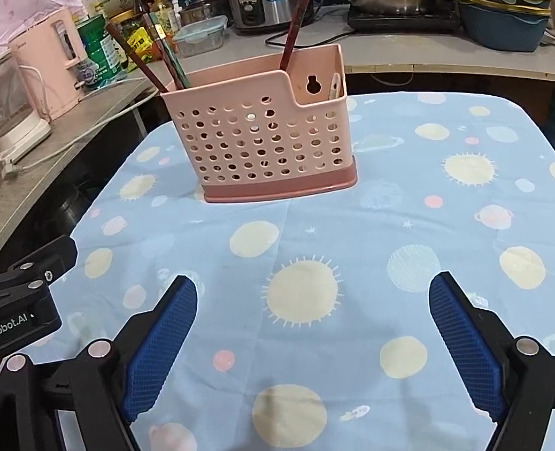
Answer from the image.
range to the spot at column 459, row 257 (cm): 26.0
farther of the spot at column 544, row 55 and the spot at column 334, row 366: spot at column 544, row 55
estimated depth of the spot at column 300, row 350 (cm): 24.5
the spot at column 459, row 268/the spot at column 331, row 403 farther from lens: spot at column 459, row 268
